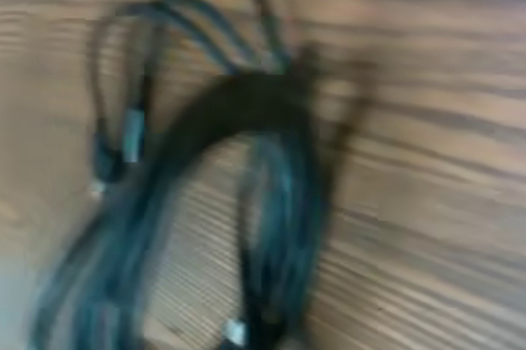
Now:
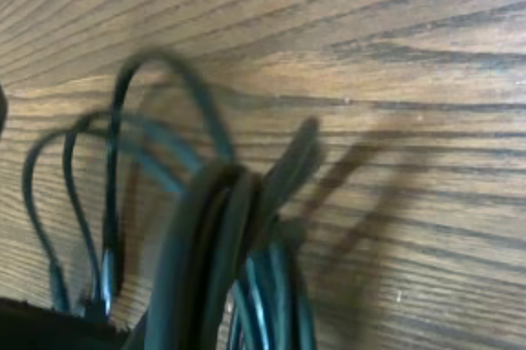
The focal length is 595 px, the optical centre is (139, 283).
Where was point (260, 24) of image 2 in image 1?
out of view
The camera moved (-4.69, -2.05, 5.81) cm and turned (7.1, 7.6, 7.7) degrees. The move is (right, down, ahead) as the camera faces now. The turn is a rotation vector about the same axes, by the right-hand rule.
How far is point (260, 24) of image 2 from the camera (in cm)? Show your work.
In image 1: out of view, so can't triangulate
Estimated depth ≈ 18.2 cm
